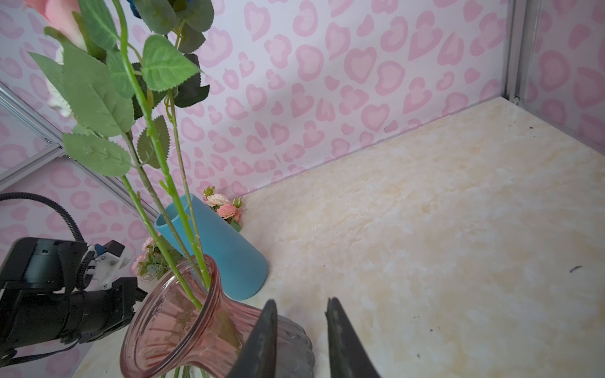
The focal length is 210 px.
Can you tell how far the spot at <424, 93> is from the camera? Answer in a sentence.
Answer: The camera is separated from the spot at <424, 93> by 52.4 cm.
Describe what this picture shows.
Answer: A gripper with two dark fingers is over a pale, marbled tabletop beside a pink glass vase holding leafy stems and a blue vase, with a heart-patterned covering behind and part of a black robot gripper at the left.
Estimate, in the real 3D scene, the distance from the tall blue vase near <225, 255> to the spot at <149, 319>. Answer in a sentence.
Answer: The distance of the tall blue vase near <225, 255> from the spot at <149, 319> is about 16.4 cm.
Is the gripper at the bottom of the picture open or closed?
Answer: The gripper is open, with a gap between its two dark fingers.
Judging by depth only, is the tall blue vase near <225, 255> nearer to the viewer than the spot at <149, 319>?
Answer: no
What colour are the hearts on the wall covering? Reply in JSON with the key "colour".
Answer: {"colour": "pink"}
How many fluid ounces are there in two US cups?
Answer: There are 16 US fluid ounces in two US cups.
